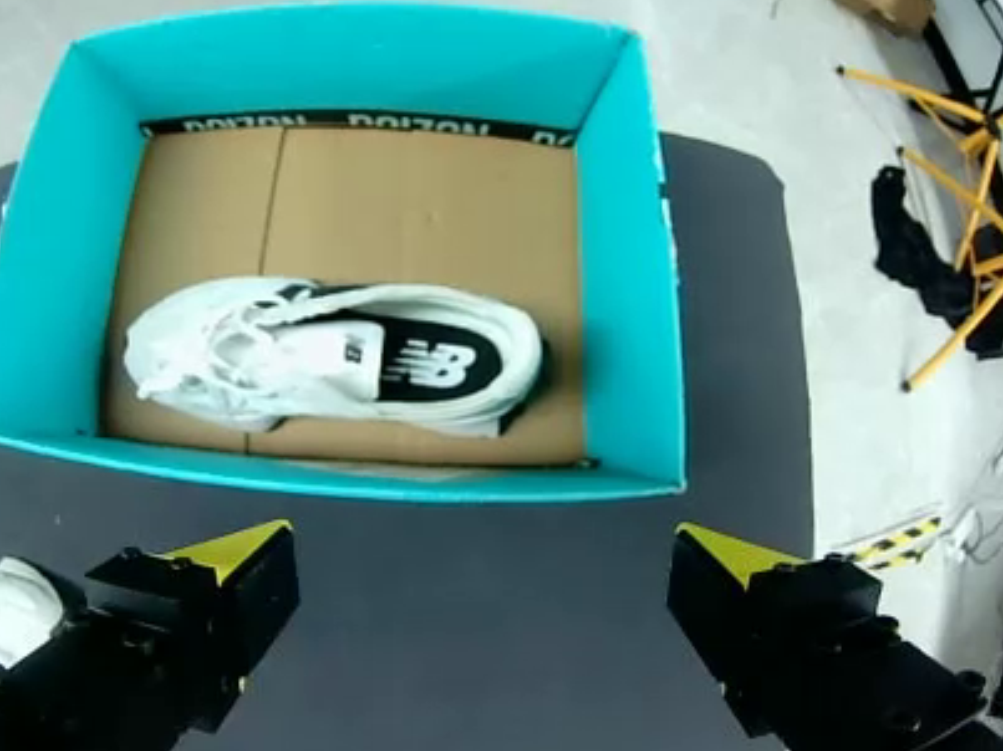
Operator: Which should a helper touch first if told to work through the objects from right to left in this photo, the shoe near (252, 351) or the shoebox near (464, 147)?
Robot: the shoebox
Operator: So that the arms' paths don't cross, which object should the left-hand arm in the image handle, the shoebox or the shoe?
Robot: the shoe
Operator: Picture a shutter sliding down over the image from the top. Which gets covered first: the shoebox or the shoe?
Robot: the shoebox
